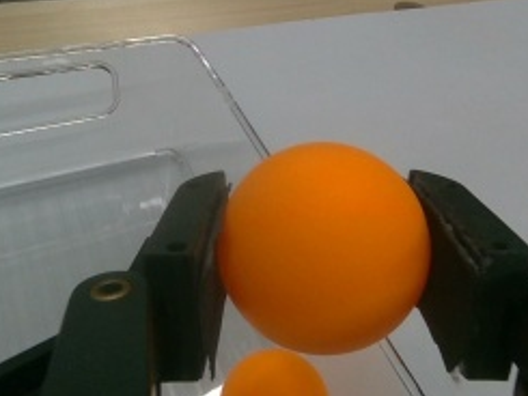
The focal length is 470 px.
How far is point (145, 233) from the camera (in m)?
0.239
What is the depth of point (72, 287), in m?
0.214
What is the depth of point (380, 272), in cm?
7.4
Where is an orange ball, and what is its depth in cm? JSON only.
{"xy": [324, 239], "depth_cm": 7.1}
